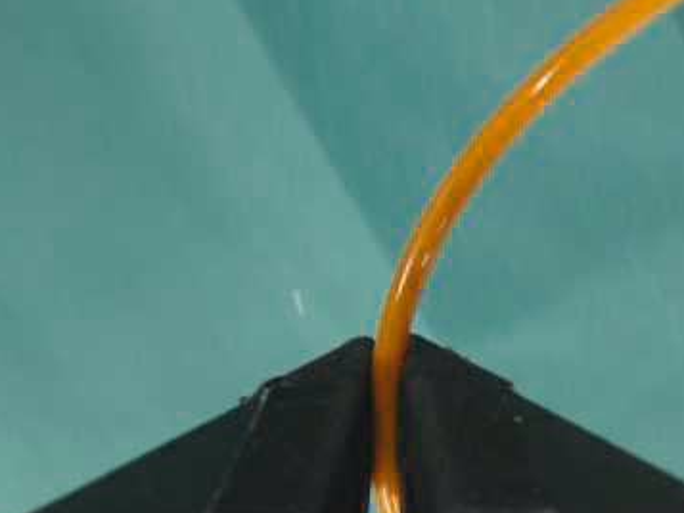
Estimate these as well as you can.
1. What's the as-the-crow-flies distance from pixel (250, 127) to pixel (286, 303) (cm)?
3.9
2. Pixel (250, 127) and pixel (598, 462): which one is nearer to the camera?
pixel (598, 462)
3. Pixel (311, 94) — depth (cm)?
25.8
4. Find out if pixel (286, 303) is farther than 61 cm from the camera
no
